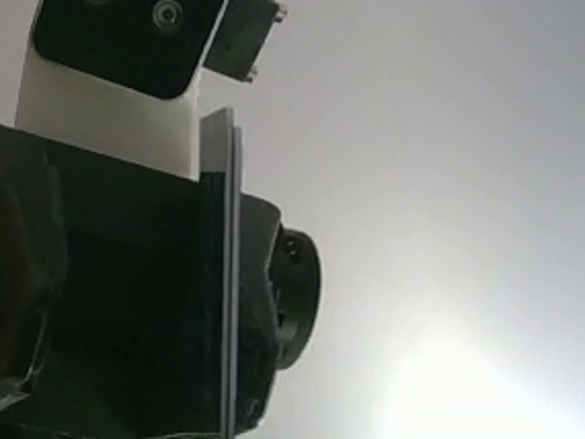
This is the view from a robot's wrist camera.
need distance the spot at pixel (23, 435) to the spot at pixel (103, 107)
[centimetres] Around 14.9 cm, point to point.
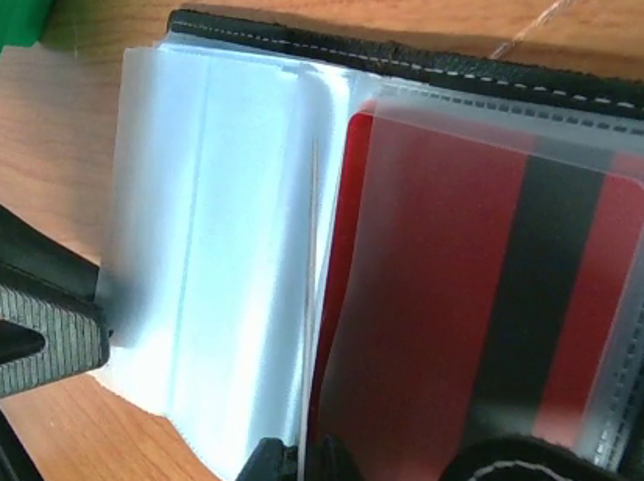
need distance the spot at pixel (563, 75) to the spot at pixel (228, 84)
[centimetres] Around 7.0 cm, point to point.
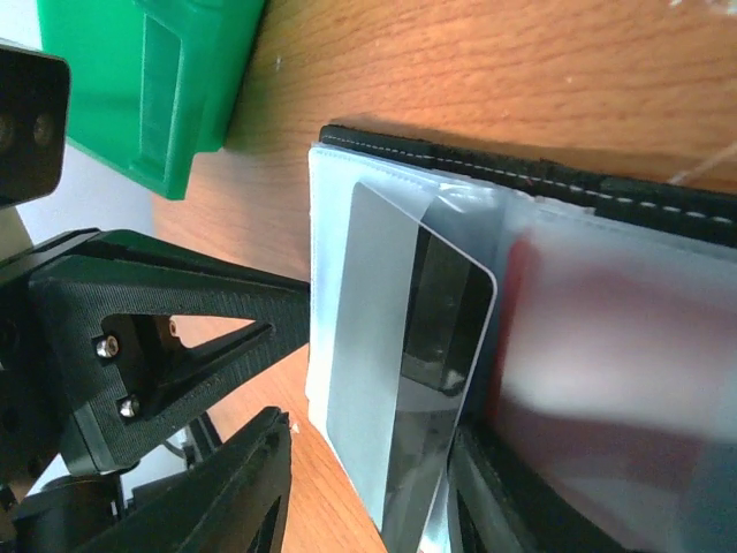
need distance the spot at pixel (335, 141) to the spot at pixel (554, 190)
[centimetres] Around 7.9 cm, point to point.
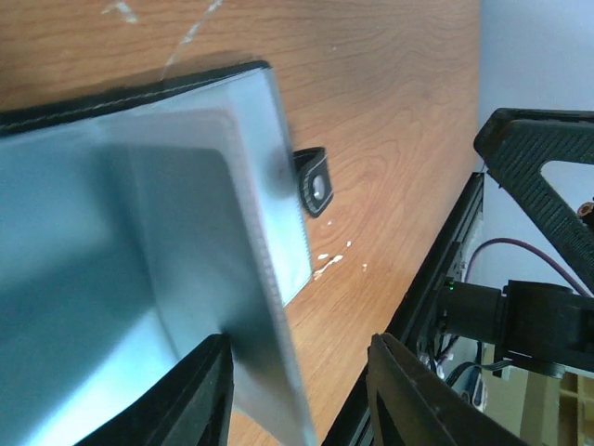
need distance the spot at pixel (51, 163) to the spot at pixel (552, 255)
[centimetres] Around 76.7 cm, point to point.
